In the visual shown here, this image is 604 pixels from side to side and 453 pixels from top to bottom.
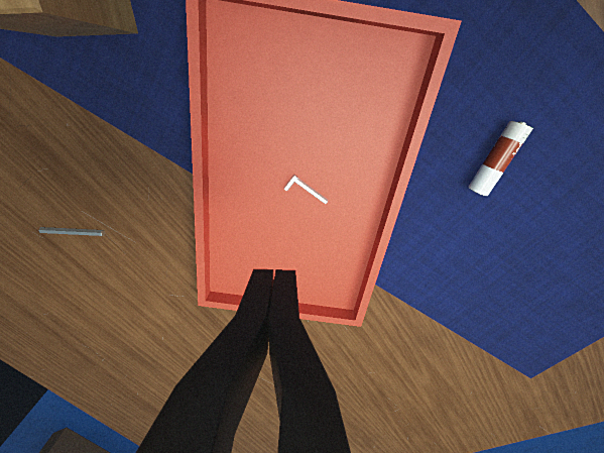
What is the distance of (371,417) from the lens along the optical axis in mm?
370

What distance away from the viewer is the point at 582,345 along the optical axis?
293 mm

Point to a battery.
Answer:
(500, 156)

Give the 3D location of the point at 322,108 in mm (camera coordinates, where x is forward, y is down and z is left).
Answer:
(193, -80, -13)

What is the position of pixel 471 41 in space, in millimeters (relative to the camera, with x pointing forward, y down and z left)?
(174, -113, -104)

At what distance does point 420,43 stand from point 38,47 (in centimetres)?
24.3

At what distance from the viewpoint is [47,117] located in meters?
0.21

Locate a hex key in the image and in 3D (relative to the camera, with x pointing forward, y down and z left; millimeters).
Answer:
(305, 187), at (216, -30, -2)

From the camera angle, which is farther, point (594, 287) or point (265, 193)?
point (594, 287)

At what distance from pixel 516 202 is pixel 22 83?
36.9 cm

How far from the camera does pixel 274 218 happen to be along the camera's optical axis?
233 millimetres

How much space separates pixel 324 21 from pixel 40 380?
498 mm

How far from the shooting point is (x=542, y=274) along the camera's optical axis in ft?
0.83

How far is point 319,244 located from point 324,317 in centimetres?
7.2

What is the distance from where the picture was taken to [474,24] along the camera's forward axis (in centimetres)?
17.0

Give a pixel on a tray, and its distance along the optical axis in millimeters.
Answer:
(308, 122), 197 millimeters

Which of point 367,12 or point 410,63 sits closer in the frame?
point 367,12

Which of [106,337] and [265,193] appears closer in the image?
[265,193]

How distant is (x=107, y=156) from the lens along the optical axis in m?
0.22

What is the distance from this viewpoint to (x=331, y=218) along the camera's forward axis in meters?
0.23
